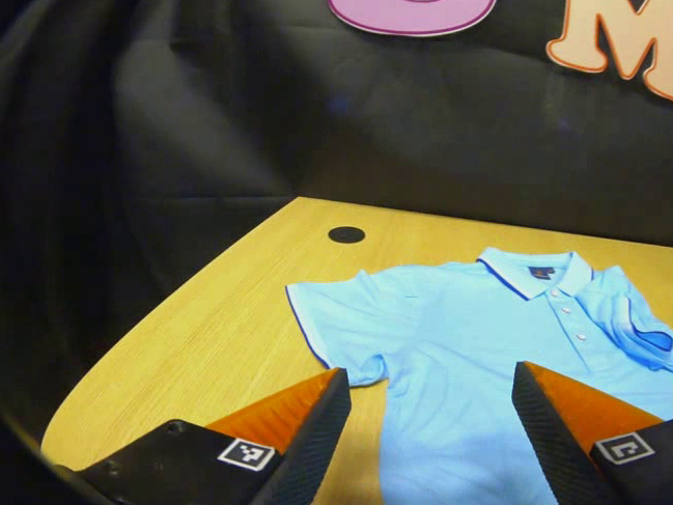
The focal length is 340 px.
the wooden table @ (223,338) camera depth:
28.6 cm
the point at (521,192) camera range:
45.7 cm
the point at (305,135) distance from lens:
52.7 cm
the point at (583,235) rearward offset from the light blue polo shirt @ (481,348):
19.8 cm
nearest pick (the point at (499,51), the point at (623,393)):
the point at (623,393)
